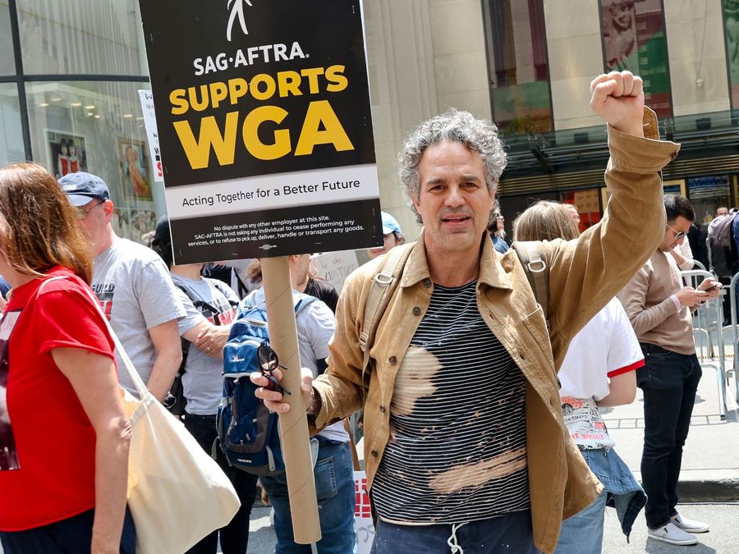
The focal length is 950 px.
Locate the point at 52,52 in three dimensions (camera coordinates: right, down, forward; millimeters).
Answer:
(-4199, -2978, 12587)

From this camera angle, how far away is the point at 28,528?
8.77 ft

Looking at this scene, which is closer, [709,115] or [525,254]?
[525,254]

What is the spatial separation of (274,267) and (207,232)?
0.27 metres

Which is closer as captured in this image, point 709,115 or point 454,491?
point 454,491

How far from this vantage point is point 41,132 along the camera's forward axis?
12.5m

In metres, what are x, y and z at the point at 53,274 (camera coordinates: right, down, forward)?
(-0.92, -0.01, 2.77)

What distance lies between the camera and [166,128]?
2899mm

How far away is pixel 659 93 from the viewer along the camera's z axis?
2216 centimetres

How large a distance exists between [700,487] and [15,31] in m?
10.0

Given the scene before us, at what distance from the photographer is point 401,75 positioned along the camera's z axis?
854 inches

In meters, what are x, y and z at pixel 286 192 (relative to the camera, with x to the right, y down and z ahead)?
(-0.24, -0.25, 2.81)

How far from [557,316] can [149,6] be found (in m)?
1.56

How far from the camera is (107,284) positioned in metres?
4.31

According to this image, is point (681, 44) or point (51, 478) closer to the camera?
point (51, 478)

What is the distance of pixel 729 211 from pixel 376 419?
2012 centimetres

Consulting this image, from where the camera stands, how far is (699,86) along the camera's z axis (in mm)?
21876

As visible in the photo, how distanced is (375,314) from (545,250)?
556 mm

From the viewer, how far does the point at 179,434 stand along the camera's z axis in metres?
2.88

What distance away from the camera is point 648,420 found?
5.80 metres

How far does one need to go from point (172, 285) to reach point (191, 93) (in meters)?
1.70
